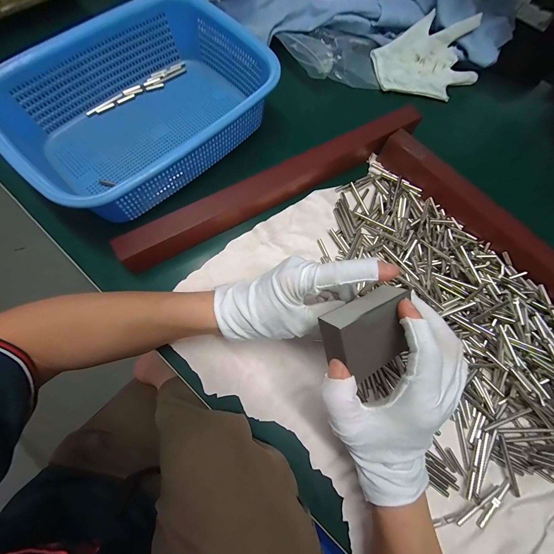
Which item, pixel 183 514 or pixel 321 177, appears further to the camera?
pixel 321 177

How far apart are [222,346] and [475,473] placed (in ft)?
0.871

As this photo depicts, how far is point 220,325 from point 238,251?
0.111 meters

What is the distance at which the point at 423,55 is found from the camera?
15.67 inches

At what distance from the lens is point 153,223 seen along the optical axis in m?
0.264

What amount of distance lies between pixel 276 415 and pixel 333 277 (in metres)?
0.157

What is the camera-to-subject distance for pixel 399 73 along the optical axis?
398 millimetres

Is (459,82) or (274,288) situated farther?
(459,82)

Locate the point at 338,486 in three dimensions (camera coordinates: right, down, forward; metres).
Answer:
(0.056, 0.190, 0.235)

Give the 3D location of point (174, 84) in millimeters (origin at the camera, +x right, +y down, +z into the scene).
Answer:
(-146, -274, 368)

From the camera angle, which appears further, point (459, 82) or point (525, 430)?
point (459, 82)

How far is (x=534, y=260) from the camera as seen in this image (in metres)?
0.284

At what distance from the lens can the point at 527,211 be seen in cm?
42.4

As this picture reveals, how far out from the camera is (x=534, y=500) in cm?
23.8

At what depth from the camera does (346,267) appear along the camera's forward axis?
0.181m

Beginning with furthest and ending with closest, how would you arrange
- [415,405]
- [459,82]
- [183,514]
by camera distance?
[459,82]
[183,514]
[415,405]

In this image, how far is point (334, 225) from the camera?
320 mm

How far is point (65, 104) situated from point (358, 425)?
47.4 centimetres

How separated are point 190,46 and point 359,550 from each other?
610 mm

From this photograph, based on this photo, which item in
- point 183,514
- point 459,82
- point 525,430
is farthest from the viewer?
point 459,82

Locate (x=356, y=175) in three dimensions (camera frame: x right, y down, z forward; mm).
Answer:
(107, -137, 350)

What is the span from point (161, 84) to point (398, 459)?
502 millimetres

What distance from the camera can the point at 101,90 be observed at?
34.2 centimetres
